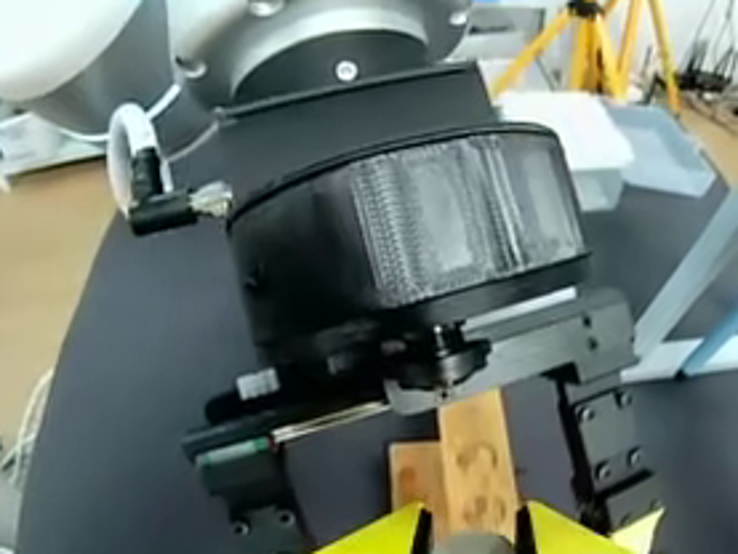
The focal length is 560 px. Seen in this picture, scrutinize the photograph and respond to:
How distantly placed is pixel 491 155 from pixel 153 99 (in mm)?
209

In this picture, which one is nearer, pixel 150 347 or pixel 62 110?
pixel 62 110

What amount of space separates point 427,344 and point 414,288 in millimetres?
32

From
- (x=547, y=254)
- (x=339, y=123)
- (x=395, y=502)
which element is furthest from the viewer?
(x=395, y=502)

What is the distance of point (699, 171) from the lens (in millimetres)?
494

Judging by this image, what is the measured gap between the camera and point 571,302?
0.151 metres

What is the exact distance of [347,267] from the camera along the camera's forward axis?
8.1cm

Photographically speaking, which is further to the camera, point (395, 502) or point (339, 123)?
point (395, 502)

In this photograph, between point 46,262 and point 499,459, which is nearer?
point 499,459

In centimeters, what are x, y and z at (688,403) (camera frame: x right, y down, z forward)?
(23.7, 9.5, 36.5)

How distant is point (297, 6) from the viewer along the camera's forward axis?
5.18 inches

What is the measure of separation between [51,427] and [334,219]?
44.4 centimetres

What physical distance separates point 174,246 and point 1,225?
1961 millimetres

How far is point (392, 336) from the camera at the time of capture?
0.085 m

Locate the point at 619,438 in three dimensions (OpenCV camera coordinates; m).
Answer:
(0.077, 0.050, 0.157)

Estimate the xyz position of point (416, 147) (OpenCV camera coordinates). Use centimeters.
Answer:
(0.7, -1.9, 8.1)

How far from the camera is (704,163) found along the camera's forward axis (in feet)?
1.644

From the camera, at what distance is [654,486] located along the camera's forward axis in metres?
0.150

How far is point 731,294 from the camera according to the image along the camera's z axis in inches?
16.90

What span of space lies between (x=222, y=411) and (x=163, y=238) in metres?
0.435

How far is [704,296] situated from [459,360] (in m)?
0.427

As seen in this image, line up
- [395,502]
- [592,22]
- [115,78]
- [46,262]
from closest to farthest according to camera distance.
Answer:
[115,78], [395,502], [592,22], [46,262]

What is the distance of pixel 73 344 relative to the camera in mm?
470
